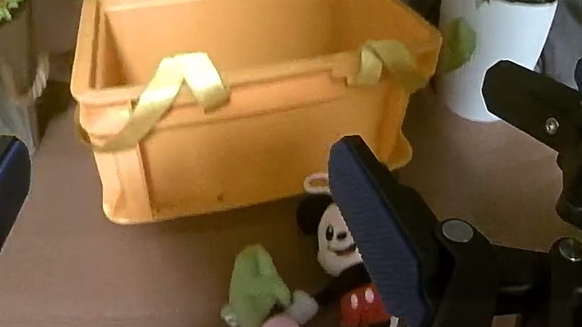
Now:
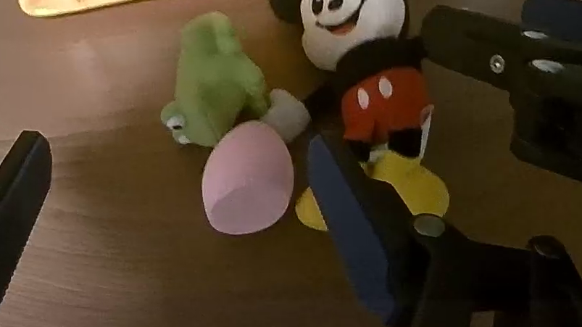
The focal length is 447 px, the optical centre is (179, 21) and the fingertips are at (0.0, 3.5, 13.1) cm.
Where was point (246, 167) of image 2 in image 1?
out of view
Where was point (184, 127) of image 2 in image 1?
[235, 319]
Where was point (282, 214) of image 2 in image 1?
out of view
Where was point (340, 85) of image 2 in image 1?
[340, 290]
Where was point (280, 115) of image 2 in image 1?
[298, 307]
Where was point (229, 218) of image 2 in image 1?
out of view
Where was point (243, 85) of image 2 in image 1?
[275, 295]
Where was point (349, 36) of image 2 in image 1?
[349, 258]
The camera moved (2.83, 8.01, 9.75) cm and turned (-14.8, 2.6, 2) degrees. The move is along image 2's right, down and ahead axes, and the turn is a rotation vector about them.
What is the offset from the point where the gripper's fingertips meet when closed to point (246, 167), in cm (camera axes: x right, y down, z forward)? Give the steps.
Same point in image 1: out of view, so can't triangulate
Depth by eye ≈ 16.3 cm
Right of the camera ≈ 2.6 cm
Down from the camera ≈ 5.6 cm
Offset = (right, down, depth) - fingertips = (2.6, 5.6, 16.3) - (0.0, 3.5, 13.1) = (2.6, 2.1, 3.2) cm
If I closed now, would that point be between the fingertips? no
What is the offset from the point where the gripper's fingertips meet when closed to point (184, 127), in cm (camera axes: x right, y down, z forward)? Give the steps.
Same point in image 1: (235, 319)
Lens distortion: too large to triangulate
Depth by eye ≈ 19.3 cm
Right of the camera = (x - centre x) · depth / focal length = (184 - 179) · 19.3 / 447 = 0.2 cm
Down from the camera = (y - centre y) · depth / focal length = (127 - 21) · 19.3 / 447 = 4.6 cm
Offset = (right, down, depth) - fingertips = (0.2, 4.6, 19.3) - (0.0, 3.5, 13.1) = (0.2, 1.1, 6.2) cm
If I closed now, would that point be between the fingertips? no
